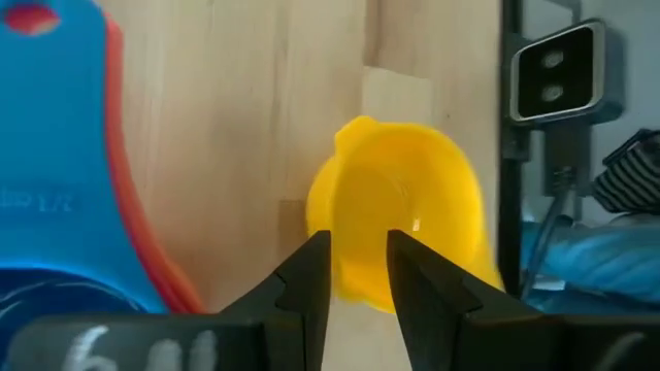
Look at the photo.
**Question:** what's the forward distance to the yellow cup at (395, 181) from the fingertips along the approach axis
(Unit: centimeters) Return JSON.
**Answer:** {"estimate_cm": 5.6}

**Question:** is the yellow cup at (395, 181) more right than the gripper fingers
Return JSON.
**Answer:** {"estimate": true}

